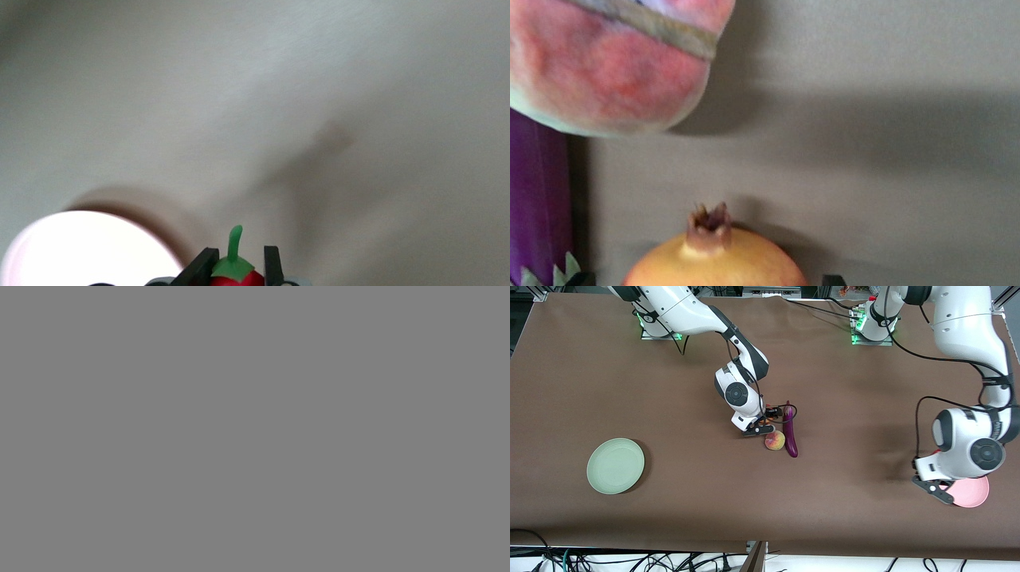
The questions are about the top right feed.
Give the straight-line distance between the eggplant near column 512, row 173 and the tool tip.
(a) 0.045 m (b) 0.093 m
b
